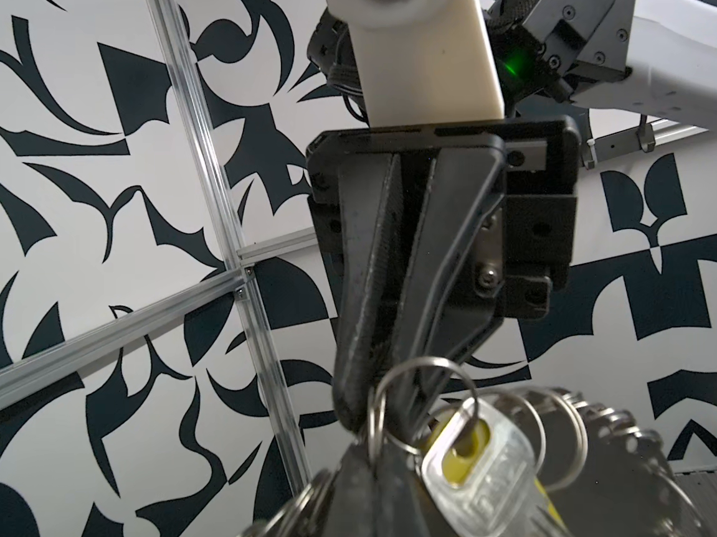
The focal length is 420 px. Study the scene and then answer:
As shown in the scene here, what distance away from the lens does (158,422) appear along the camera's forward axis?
2.019 ft

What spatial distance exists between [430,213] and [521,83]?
4.89 inches

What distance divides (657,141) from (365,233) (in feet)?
2.024

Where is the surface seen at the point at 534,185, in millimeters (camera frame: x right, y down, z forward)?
(63, -28, 145)

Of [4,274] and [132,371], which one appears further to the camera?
[132,371]

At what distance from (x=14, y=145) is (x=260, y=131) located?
0.365 m

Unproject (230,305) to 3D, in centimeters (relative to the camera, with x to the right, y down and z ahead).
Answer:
(-23.9, 6.1, 80.0)

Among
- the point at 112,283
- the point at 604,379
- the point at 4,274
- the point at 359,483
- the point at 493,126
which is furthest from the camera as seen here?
the point at 604,379

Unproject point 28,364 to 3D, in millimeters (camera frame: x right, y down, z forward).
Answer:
(-333, 89, 440)

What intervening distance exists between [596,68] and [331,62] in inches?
5.32

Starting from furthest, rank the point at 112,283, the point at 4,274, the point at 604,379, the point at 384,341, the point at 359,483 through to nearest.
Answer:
the point at 604,379 > the point at 112,283 > the point at 4,274 > the point at 384,341 > the point at 359,483

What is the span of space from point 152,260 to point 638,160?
736 mm

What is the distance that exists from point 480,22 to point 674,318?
26.33 inches

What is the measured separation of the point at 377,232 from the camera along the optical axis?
0.122 meters

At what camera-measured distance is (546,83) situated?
202 millimetres

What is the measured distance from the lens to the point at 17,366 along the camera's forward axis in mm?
435

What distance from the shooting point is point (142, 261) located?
632mm

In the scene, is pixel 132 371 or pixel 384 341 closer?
pixel 384 341

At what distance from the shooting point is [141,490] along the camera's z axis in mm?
576

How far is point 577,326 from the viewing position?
660 millimetres

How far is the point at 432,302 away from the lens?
0.114 m

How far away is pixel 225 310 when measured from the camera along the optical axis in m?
0.784
